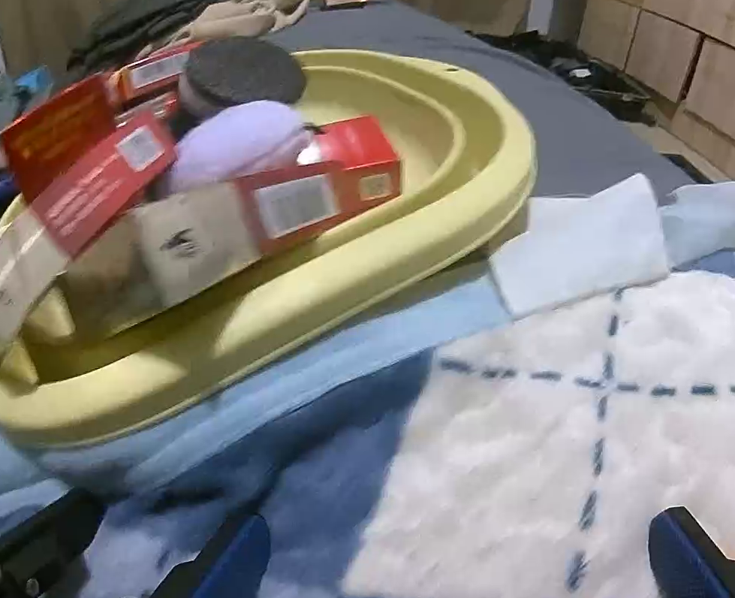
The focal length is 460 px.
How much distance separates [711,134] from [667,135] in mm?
175

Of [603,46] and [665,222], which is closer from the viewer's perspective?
[665,222]

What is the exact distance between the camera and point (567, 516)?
3.94 inches

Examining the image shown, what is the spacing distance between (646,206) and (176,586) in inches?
7.73

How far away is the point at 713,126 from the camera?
46.19 inches

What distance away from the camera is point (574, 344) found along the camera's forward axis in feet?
0.419

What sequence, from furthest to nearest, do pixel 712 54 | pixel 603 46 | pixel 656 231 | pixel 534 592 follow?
pixel 603 46 > pixel 712 54 > pixel 656 231 > pixel 534 592

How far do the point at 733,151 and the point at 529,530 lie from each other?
1598mm

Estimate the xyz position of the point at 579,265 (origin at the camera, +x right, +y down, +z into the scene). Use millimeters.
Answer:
(69, -13, 145)

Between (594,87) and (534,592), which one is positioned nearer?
(534,592)

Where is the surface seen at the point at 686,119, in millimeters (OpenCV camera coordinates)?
(1038, -670, 1266)

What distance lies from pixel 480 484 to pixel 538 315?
55mm

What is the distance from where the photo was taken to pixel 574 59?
1451 millimetres

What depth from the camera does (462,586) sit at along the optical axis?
9.3 centimetres

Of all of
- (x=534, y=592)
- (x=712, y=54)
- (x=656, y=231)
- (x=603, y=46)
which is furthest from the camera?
(x=603, y=46)

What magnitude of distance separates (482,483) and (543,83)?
0.307 m

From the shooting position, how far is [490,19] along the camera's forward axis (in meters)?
1.657

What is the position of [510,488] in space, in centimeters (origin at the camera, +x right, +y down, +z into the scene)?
(3.5, 4.7, 10.7)

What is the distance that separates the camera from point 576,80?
4.328ft

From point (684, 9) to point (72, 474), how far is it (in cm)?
182.3

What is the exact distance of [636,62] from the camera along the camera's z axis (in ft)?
4.581

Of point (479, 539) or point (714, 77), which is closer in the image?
point (479, 539)

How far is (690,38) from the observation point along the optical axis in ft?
3.732
